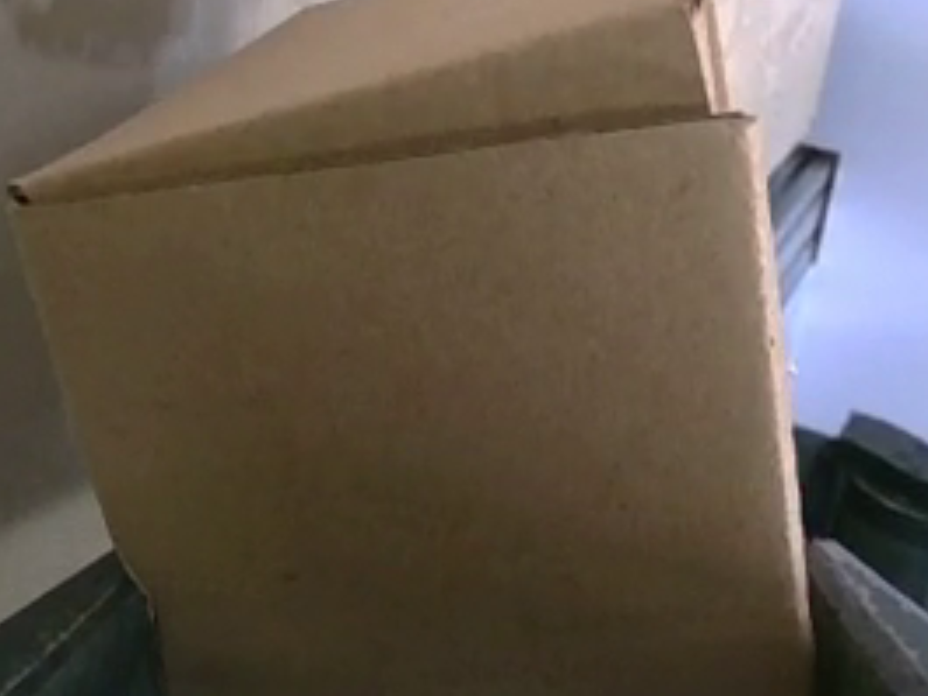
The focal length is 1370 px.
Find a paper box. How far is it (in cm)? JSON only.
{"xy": [411, 306], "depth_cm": 11.2}
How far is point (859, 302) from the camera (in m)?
0.843
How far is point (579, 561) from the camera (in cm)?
11.9
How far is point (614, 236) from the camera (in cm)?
10.8
